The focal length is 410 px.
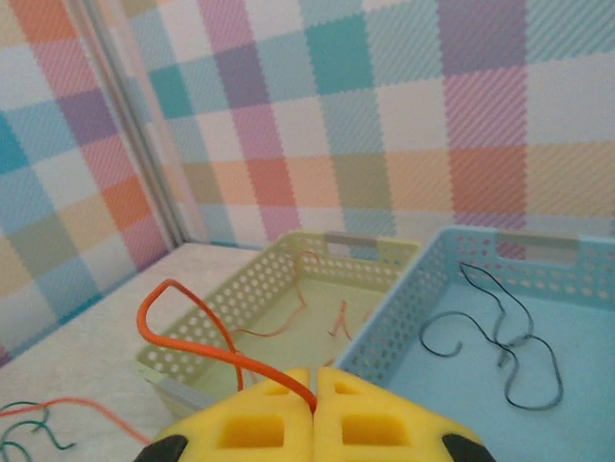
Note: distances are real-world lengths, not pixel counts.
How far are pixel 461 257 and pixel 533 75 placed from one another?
21.5 cm

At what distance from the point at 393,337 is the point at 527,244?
18.6 centimetres

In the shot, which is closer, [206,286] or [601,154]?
[601,154]

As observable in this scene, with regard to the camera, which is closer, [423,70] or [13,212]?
[423,70]

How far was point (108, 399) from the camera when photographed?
485 mm

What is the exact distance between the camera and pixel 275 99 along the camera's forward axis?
0.62 metres

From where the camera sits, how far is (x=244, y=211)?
774 millimetres

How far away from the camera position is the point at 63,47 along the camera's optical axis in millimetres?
706

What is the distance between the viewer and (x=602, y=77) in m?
0.40

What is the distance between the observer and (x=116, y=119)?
0.79m

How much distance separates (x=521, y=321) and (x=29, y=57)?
81.8cm

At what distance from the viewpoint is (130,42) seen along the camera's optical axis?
0.72m

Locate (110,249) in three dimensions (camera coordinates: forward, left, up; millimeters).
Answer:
(796, 388, -36)

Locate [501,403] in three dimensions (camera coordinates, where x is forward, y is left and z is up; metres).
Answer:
(0.357, -0.173, -0.154)

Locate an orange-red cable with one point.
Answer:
[187,341]

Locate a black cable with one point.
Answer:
(498, 341)

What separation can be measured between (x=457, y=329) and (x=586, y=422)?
0.478ft

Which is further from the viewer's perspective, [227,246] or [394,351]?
[227,246]

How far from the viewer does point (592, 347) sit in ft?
1.27
